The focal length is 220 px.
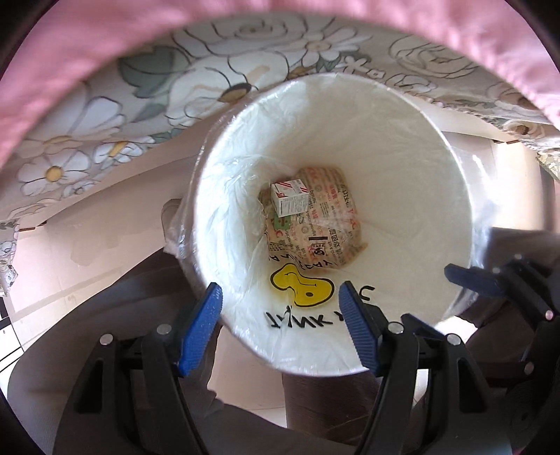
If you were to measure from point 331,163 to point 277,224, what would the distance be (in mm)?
151

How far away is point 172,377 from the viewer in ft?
0.163

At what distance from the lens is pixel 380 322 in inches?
3.13

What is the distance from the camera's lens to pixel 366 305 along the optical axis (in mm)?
92

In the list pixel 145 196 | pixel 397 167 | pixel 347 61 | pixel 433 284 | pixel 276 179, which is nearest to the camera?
pixel 347 61

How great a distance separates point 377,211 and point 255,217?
7.68 inches

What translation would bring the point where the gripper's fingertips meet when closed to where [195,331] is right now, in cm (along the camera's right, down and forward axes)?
(-3.7, 0.7, -5.2)

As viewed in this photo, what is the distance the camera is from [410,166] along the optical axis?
19.9 centimetres

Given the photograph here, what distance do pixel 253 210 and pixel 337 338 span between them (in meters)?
0.195

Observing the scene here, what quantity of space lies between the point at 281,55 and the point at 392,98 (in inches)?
3.88

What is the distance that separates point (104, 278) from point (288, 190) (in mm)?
525

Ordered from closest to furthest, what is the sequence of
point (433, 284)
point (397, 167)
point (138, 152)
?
point (138, 152)
point (433, 284)
point (397, 167)

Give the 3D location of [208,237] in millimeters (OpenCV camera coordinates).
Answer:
(-53, 3, 146)

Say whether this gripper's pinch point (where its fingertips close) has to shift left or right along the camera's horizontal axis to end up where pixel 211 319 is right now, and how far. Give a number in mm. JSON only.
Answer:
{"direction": "left", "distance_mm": 36}

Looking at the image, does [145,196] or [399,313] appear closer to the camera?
[399,313]

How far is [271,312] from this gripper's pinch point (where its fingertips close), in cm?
9.8

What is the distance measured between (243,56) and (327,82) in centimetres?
7.6

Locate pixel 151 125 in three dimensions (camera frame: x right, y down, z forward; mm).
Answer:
(-83, -68, 105)

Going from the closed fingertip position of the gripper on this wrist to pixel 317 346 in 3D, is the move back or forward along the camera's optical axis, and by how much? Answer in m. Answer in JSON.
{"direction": "forward", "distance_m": 0.059}

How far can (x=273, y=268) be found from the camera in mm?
319

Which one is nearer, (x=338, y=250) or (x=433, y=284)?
(x=433, y=284)

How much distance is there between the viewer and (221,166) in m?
0.145

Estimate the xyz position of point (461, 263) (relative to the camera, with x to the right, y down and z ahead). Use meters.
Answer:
(0.175, 0.030, 0.154)

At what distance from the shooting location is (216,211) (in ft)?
0.512

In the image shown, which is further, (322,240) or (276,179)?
(322,240)

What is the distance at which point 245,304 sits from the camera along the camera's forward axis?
0.179 metres

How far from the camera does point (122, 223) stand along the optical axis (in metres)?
0.401
